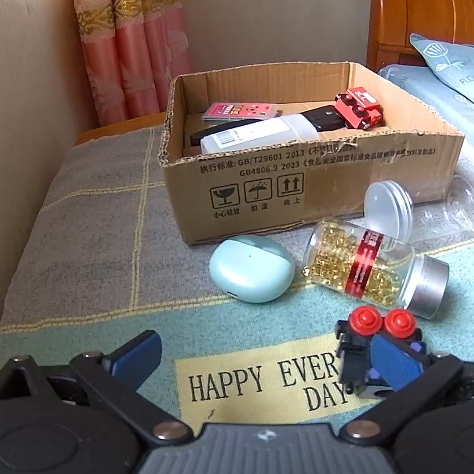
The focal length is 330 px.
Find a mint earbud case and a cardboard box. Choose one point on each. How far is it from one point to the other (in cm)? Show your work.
Mint earbud case: at (252, 273), depth ≈ 21.3 cm
Cardboard box: at (314, 172), depth ≈ 23.0 cm
Gap across the image ≈ 8.4 cm
Depth gap = 23.0 − 21.3 = 1.7 cm
Straight-line distance = √(gap across the image² + depth gap²) = √(8.4² + 1.7²) = 8.6 cm
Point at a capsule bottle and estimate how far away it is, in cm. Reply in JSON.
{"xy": [375, 268], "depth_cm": 18.9}
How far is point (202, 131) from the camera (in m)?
0.336
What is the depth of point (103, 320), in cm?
21.3
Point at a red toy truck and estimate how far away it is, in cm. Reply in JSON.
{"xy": [358, 107], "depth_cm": 33.2}
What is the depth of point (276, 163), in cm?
21.8
